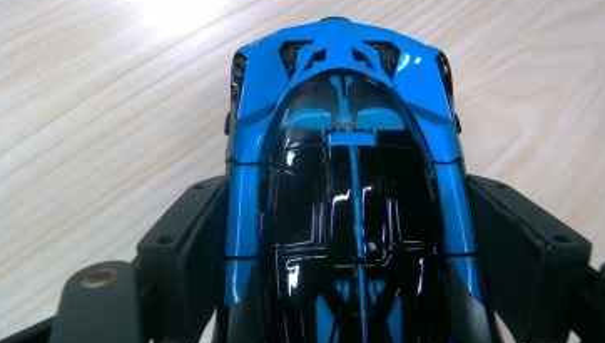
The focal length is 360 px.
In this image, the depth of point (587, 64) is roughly 0.170 m.
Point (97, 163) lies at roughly 0.150 m from the camera.
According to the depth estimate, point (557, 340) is 0.067 m from the camera.
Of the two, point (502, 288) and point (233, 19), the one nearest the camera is point (502, 288).
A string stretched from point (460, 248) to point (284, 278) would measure 0.040 m.
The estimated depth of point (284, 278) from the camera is 0.075 m.
